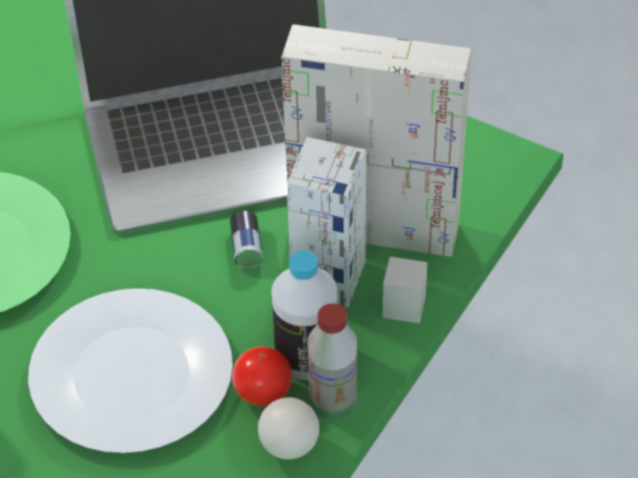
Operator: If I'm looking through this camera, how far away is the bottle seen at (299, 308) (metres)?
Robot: 1.82 m or so.
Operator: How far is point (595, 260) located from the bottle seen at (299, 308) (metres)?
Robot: Straight line: 1.40 m.
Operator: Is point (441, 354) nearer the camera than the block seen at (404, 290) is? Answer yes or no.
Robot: No.
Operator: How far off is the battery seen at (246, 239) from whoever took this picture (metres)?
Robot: Around 2.00 m.
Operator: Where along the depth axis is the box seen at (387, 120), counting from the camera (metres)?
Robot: It's 1.87 m away.
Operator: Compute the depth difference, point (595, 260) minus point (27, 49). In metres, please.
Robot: Point (595, 260) is farther by 0.85 m.
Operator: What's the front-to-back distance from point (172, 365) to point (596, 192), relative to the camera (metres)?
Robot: Around 1.31 m, I think.
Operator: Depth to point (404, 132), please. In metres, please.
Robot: 1.88 m.
